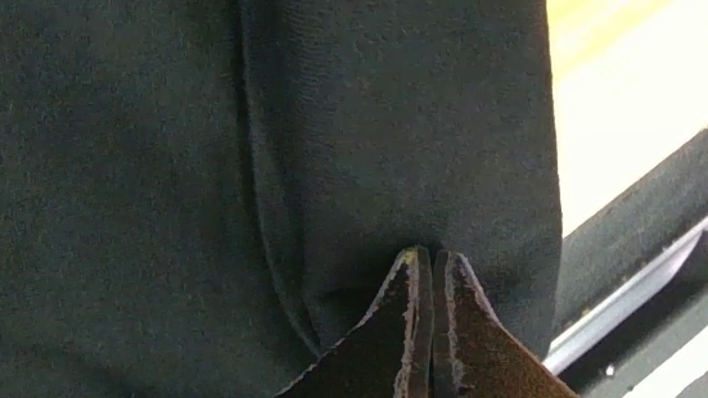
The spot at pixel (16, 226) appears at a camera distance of 5.4 inches.
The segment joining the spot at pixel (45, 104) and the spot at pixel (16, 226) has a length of 0.8 inches.
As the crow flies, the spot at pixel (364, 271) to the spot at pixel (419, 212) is 0.6 inches.
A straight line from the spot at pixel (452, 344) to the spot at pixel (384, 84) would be 2.2 inches long.
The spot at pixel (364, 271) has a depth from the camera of 6.0 inches.
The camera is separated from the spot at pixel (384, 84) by 5.6 inches.
